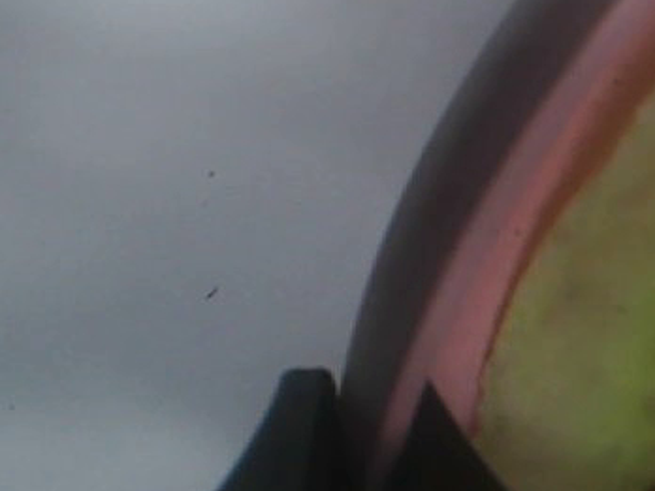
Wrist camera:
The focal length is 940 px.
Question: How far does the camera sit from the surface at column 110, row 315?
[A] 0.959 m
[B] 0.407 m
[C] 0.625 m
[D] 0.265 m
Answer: [D]

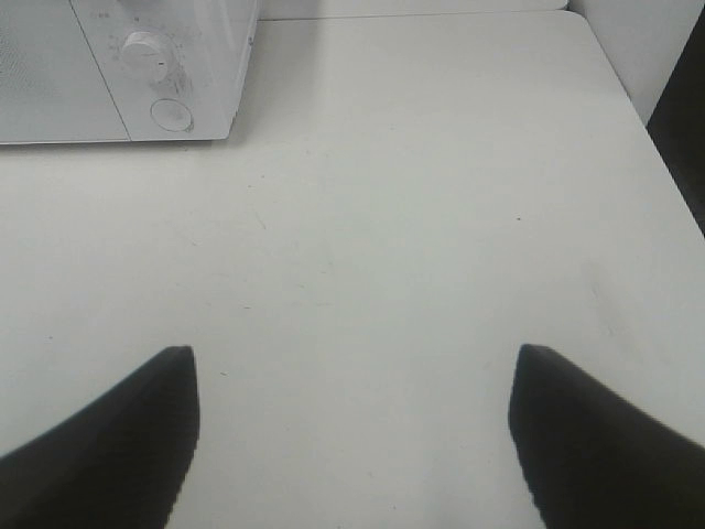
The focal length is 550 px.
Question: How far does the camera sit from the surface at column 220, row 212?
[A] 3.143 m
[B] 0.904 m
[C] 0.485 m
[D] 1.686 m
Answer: [C]

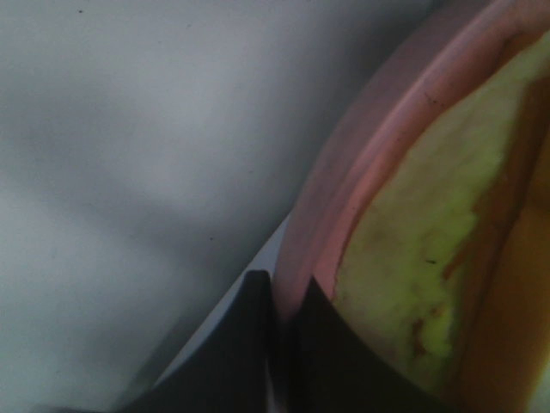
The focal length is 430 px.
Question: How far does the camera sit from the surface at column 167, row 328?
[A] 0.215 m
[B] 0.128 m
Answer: [A]

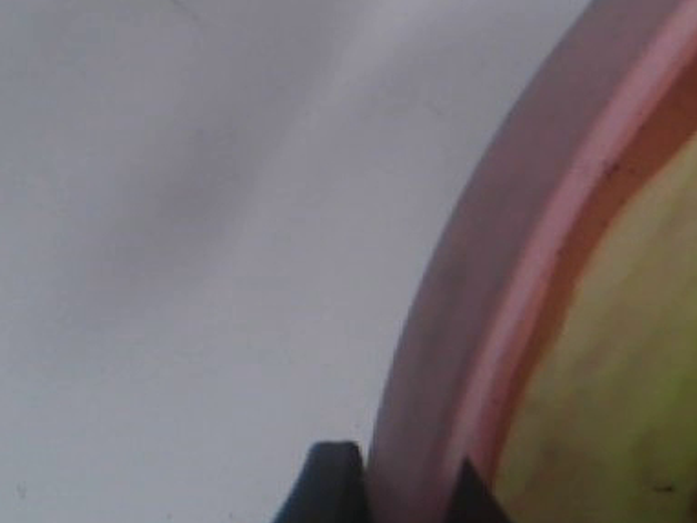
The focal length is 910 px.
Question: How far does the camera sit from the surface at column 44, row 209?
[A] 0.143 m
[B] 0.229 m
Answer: [B]

